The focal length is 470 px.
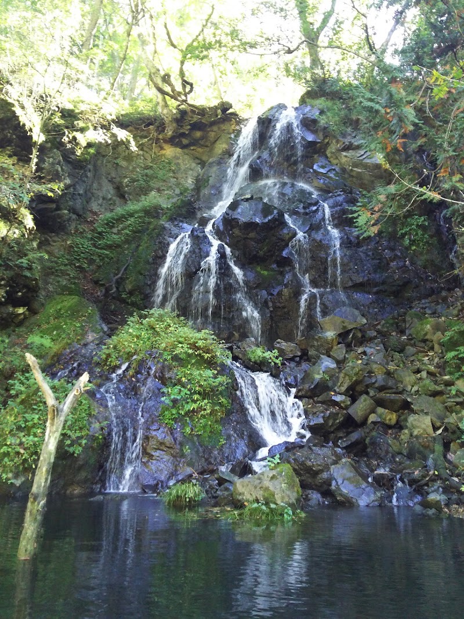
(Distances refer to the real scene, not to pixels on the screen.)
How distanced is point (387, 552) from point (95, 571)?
3.10 metres

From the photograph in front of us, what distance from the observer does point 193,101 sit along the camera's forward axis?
24.3 metres

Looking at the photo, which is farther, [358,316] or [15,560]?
[358,316]

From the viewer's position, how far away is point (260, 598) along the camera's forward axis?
12.4 ft

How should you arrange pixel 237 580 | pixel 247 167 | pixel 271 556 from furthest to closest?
pixel 247 167 > pixel 271 556 > pixel 237 580

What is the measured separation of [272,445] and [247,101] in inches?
885

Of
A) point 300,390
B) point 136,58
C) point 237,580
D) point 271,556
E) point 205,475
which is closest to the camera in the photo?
point 237,580

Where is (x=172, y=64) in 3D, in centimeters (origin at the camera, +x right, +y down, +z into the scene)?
(-303, -1250, 2412)

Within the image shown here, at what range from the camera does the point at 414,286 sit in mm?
15906

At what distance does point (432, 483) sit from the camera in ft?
28.7

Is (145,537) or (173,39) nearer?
(145,537)

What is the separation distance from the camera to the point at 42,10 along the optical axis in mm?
15680

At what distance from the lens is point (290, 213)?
56.4 ft

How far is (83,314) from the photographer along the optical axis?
12.9 meters

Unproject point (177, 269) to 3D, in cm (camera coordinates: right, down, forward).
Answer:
(-178, -132, 1558)

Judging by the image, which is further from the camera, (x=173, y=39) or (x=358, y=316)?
(x=173, y=39)

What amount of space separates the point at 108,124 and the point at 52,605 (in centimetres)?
1820

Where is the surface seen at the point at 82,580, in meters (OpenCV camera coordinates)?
(-1.30, 2.34, 4.09)

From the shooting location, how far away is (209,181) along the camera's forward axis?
20.9 metres

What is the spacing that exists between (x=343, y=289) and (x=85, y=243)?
29.8 ft

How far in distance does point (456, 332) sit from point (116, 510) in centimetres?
932

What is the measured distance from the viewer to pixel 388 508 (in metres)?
8.15

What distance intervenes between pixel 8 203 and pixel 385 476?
36.2 ft
